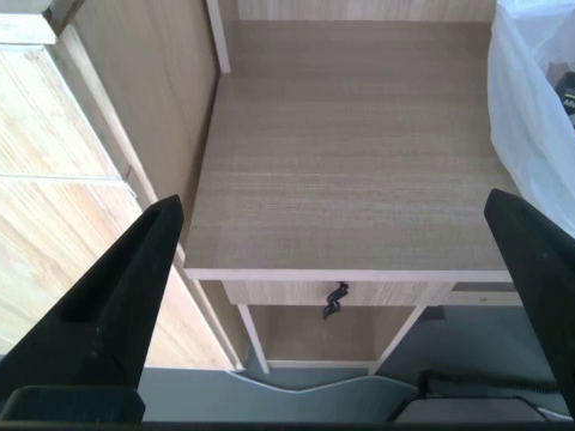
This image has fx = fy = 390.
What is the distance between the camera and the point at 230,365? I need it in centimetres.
91.0 cm

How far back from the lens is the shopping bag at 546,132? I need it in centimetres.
39.1 cm

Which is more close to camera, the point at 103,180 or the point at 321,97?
the point at 103,180

